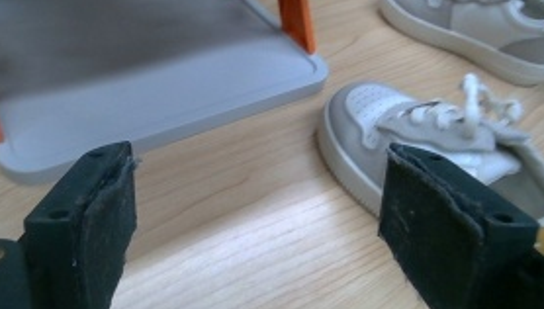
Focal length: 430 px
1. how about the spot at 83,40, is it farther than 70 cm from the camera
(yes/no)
No
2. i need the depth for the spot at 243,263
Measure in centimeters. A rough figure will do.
About 23 cm
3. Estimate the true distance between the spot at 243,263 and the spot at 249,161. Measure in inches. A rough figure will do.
About 3 in
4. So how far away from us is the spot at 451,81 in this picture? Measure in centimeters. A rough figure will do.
About 38 cm
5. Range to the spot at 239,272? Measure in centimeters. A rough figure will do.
About 22 cm
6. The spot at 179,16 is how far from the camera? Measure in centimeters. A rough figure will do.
About 36 cm
